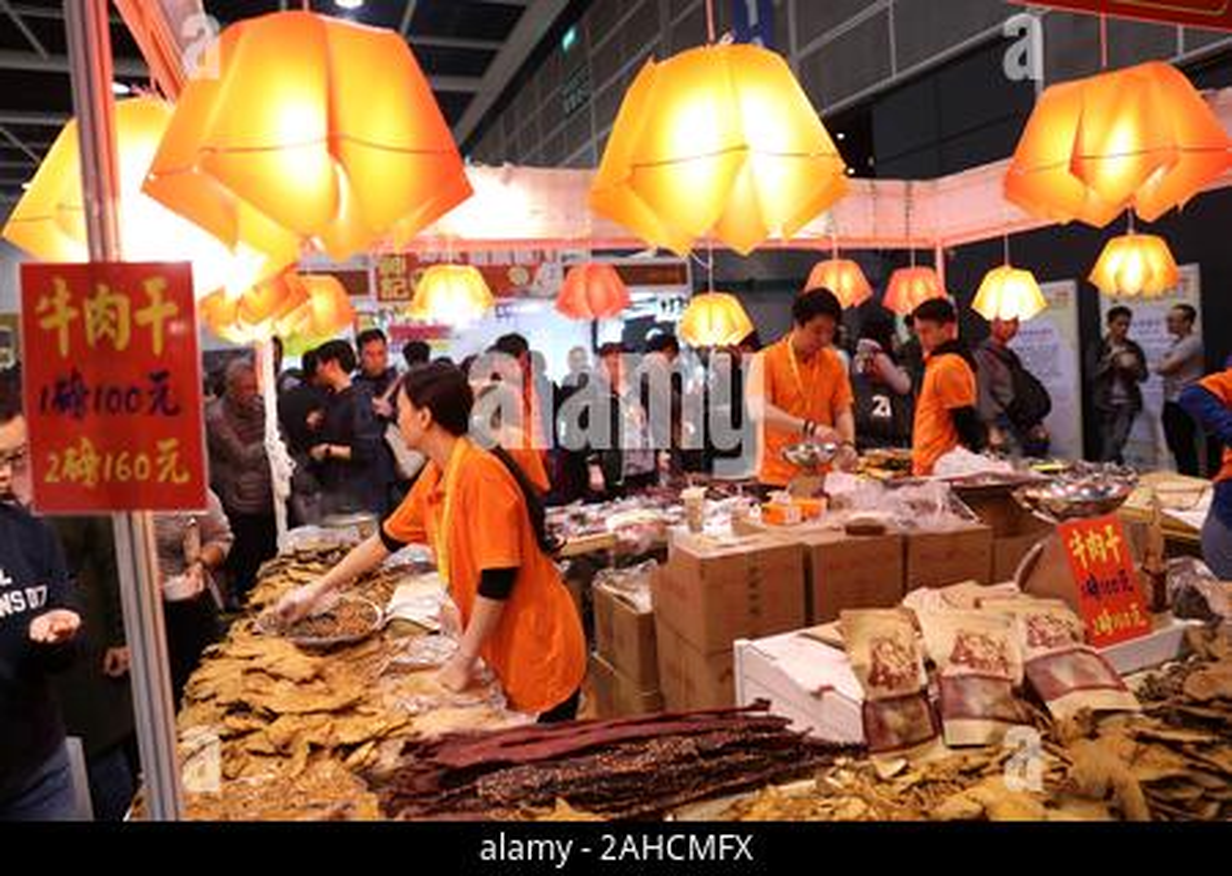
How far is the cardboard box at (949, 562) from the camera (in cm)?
325.8
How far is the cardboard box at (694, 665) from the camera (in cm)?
318.4
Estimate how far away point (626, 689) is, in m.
3.97
